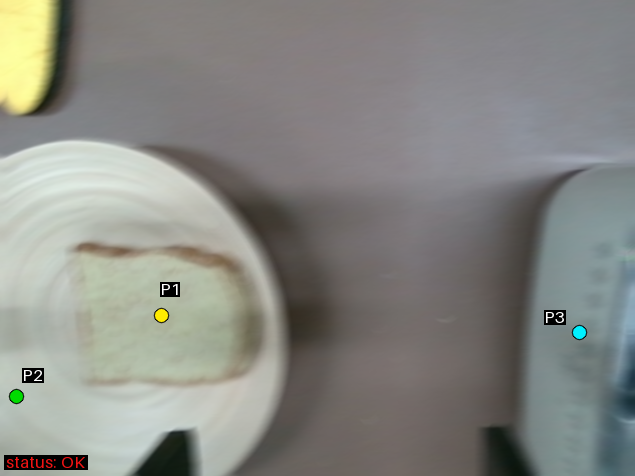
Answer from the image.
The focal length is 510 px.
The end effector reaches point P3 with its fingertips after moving 13 cm right, 0 cm up and 11 cm forward.
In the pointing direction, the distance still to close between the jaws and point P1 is 23 cm.
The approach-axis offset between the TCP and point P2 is 27 cm.
